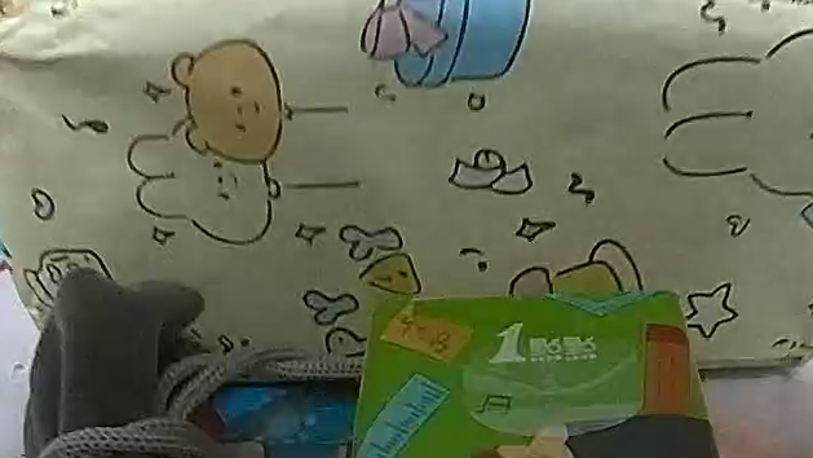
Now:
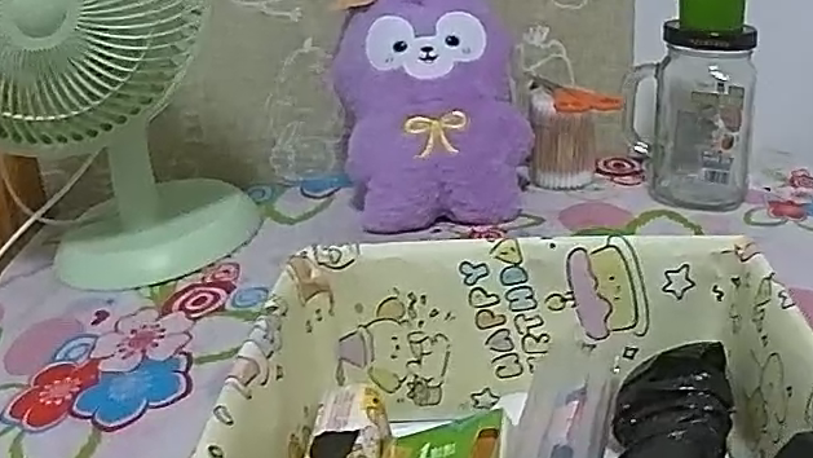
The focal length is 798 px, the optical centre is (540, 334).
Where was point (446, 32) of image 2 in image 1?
out of view
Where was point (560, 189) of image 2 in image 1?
out of view
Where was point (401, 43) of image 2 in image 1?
out of view
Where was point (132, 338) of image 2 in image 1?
out of view
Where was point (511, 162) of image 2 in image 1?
out of view
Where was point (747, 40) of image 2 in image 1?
out of view
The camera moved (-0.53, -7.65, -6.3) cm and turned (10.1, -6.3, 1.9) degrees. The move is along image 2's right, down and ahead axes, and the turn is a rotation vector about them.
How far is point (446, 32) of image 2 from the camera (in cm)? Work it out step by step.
In image 1: out of view, so can't triangulate
Depth by eye ~ 57.6 cm
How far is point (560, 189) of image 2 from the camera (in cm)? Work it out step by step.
In image 1: out of view, so can't triangulate
Depth by eye ~ 65.4 cm
